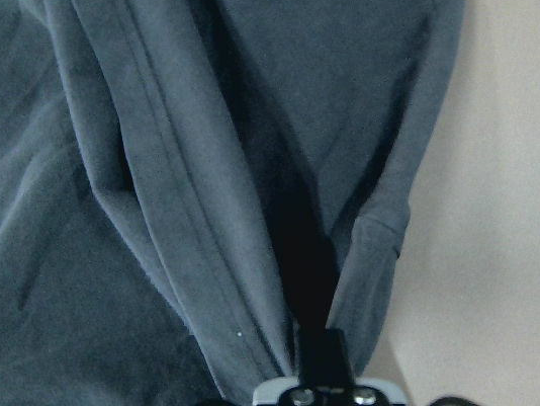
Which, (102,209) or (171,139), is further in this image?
(102,209)

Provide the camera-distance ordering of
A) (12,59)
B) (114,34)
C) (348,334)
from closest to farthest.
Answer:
(348,334)
(114,34)
(12,59)

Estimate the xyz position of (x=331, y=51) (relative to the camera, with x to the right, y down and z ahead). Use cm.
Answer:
(3.0, -7.5, 22.7)

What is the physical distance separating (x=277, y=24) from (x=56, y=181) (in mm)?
134

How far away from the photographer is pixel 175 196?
189mm

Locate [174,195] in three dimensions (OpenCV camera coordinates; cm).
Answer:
(-3.8, -0.3, 18.9)

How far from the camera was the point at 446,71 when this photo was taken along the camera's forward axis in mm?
211

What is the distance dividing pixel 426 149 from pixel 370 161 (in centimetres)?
2.5

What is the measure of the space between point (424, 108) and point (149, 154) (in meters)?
0.12

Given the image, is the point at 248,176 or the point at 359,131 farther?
the point at 359,131

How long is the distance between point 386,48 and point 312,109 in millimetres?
48

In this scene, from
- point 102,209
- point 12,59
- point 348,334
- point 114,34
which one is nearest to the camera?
point 348,334

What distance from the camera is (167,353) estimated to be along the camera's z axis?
216 millimetres

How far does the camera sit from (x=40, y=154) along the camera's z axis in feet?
0.79

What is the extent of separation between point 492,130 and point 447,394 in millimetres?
117

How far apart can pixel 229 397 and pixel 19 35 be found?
0.22 m

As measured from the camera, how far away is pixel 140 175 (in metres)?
0.19

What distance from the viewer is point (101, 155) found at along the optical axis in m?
0.21

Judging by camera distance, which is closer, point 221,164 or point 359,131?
point 221,164

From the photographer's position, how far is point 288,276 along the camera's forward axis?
204mm

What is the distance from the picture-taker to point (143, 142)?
0.19 m

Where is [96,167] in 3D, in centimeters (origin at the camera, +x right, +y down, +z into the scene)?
(-7.8, -1.6, 21.2)

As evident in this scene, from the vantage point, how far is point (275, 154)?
0.720ft
